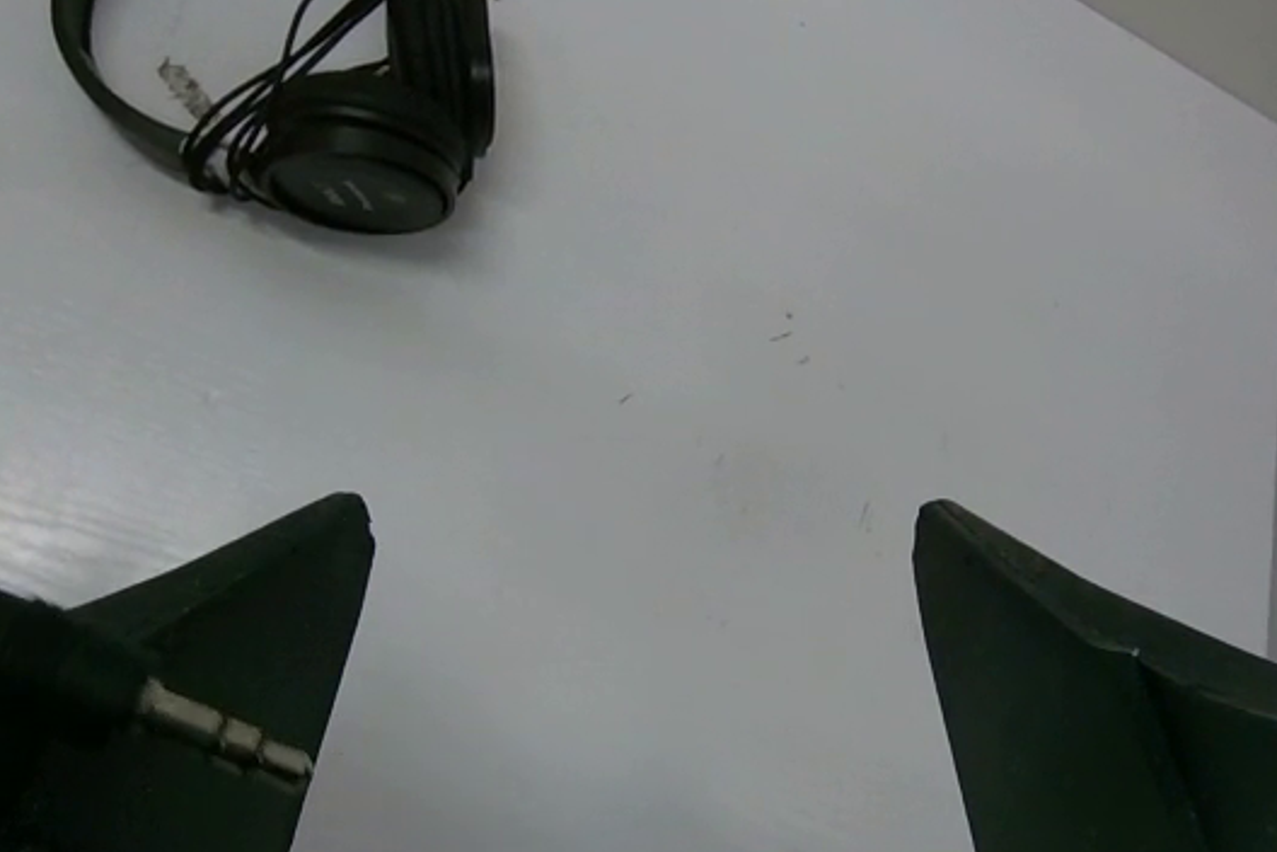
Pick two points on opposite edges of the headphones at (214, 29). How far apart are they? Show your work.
Real size ~ 15.2 cm
Endpoints: (54, 29), (487, 29)
Size in the image = 487 - 54 = 433 px
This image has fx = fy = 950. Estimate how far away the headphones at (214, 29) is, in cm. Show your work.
Depth = focal length * real size / size in the image = 950 * 15.2 / 433 = 33.3 cm
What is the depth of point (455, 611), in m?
0.340
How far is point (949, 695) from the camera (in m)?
0.130
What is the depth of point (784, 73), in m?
0.463
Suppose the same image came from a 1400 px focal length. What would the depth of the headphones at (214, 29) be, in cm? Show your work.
Depth = focal length * real size / size in the image = 1400 * 15.2 / 433 = 49.1 cm
